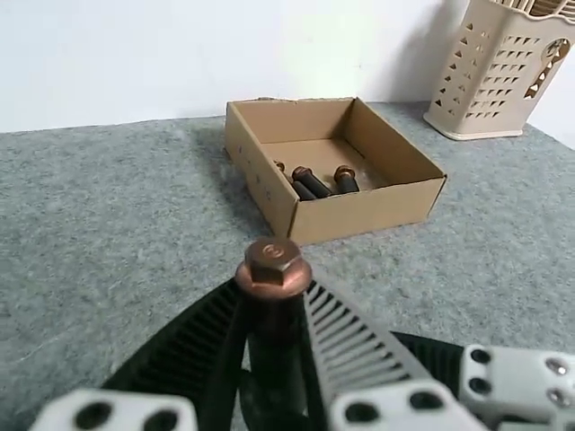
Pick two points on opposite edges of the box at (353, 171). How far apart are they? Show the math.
Actual size: about 20.1 cm
Opposite edges: (242, 171), (443, 171)
Apparent size = 443 - 242 = 201 px
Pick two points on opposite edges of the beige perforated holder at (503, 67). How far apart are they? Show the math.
Actual size: about 14.9 cm
Opposite edges: (454, 46), (549, 84)
Apparent size = sqrt((549 - 454)^2 + (84 - 46)^2) = 102 px
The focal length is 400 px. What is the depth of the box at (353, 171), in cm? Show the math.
Depth = focal length * actual size / apparent size = 400 * 20.1 / 201 = 40.0 cm
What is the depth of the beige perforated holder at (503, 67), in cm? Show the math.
Depth = focal length * actual size / apparent size = 400 * 14.9 / 102 = 58.4 cm
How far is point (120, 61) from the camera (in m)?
0.454
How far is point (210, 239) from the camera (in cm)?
35.3
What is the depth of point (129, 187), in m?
0.389
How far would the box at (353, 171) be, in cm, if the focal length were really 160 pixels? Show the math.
Depth = focal length * actual size / apparent size = 160 * 20.1 / 201 = 16.0 cm
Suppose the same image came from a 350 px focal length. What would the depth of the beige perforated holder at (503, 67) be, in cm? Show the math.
Depth = focal length * actual size / apparent size = 350 * 14.9 / 102 = 51.1 cm
